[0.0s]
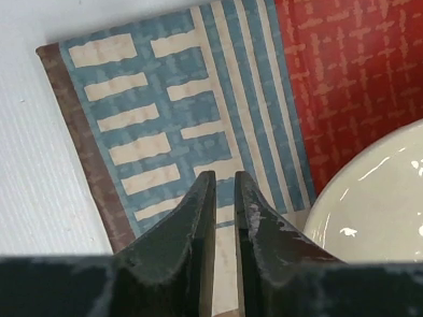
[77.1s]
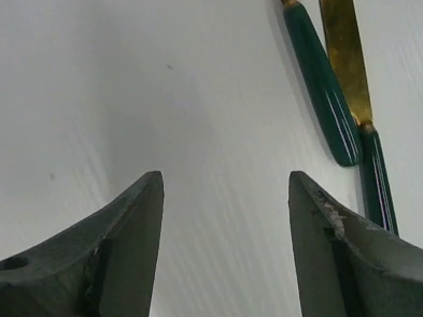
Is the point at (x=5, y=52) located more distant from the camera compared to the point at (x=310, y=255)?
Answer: yes
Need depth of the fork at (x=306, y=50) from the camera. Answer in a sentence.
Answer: Along the camera's viewing axis, the fork at (x=306, y=50) is 191 mm out.
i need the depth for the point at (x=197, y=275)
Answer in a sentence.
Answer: The point at (x=197, y=275) is at a depth of 209 mm.
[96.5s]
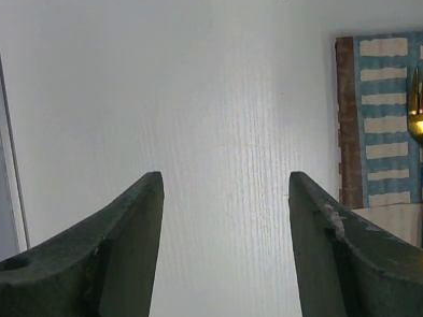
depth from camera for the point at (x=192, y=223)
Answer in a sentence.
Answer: The distance from the camera to the point at (x=192, y=223) is 363 mm.
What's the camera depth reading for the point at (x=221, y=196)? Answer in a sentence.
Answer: The point at (x=221, y=196) has a depth from the camera of 350 mm.
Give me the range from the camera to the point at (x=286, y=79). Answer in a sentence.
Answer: Seen from the camera, the point at (x=286, y=79) lies at a depth of 315 mm.
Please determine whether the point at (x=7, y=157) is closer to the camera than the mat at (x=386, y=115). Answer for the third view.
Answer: no
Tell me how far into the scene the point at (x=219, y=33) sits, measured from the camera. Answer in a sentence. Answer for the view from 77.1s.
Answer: The distance from the camera to the point at (x=219, y=33) comes out to 190 mm.
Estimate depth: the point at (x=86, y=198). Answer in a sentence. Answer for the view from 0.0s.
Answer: The camera sees the point at (x=86, y=198) at a depth of 251 mm.
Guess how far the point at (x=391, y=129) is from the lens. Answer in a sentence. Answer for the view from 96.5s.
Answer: From where the picture was taken, the point at (x=391, y=129) is about 301 mm away.
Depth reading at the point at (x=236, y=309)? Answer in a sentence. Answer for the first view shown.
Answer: As far as I can tell, the point at (x=236, y=309) is 279 mm from the camera.
